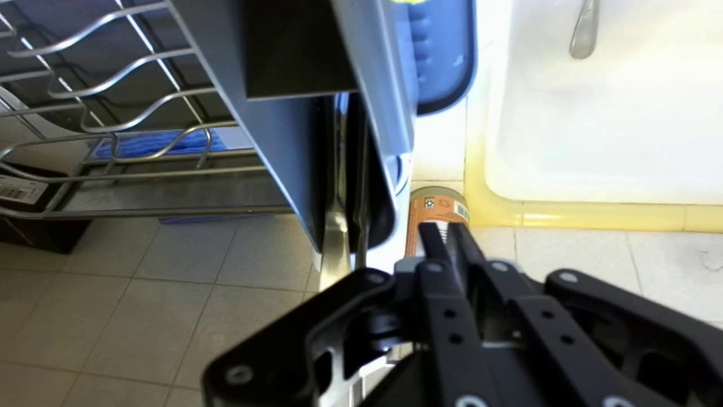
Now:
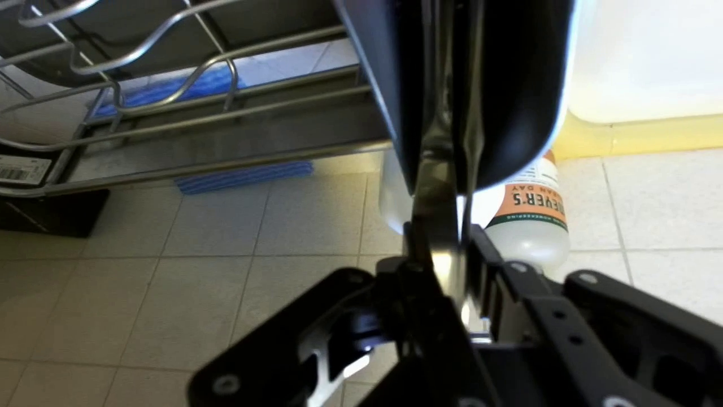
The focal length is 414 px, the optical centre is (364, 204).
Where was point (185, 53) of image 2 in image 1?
[172, 119]
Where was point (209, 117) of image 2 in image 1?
[185, 171]
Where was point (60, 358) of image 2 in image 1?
[28, 361]
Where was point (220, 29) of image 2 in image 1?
[201, 104]
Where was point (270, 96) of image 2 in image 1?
[236, 160]
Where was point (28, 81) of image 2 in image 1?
[41, 124]
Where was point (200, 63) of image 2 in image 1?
[183, 128]
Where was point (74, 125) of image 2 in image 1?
[75, 163]
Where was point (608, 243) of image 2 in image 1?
hidden
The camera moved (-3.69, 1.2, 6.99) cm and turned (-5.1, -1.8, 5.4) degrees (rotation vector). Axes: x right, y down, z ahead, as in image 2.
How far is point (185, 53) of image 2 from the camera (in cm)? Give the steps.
In image 1: (172, 119)
Lens distortion: small
Corrected for the turn = (172, 119) rotated by (5.1, 1.8, -5.4) degrees = (175, 100)
Parallax in y = 100 − 53 = 47 px
Pixels from centre = 100 − 204 = -104 px
Depth = (focal length × move down − pixels from centre × move ahead) / parallax = (414 × 1.2 − (-104) × 6.99) / 47 = (496.8 − (-726.96)) / 47 = 1223.76 / 47 = 26.0 cm
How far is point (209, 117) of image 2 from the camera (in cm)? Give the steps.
In image 1: (185, 171)
Lens distortion: small
Corrected for the turn = (185, 171) rotated by (5.1, 1.8, -5.4) degrees = (195, 151)
Parallax in y = 151 − 117 = 34 px
Pixels from centre = 151 − 204 = -53 px
Depth = (focal length × move down − pixels from centre × move ahead) / parallax = (414 × 1.2 − (-53) × 6.99) / 34 = (496.8 − (-370.47)) / 34 = 867.27 / 34 = 25.5 cm
